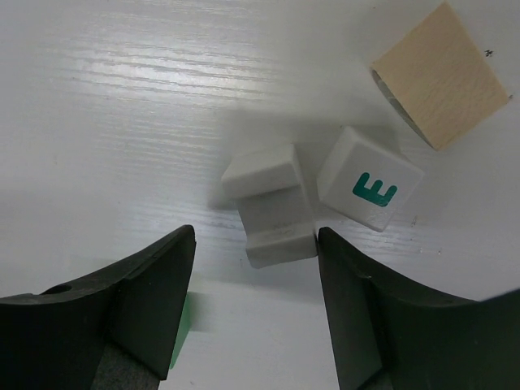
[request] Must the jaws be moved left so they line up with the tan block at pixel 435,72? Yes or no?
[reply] no
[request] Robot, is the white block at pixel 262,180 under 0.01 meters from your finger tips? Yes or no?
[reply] no
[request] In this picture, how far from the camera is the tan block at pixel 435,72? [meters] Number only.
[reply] 0.111
